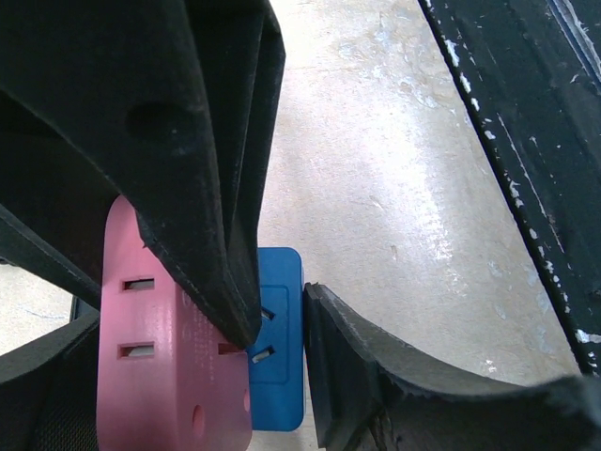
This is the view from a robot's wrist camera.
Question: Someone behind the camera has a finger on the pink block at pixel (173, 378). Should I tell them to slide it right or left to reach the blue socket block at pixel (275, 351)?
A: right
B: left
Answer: A

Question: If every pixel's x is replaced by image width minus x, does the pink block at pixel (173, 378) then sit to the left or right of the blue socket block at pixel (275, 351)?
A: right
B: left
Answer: A

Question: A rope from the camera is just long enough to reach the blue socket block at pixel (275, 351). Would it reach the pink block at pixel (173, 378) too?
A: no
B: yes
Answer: B

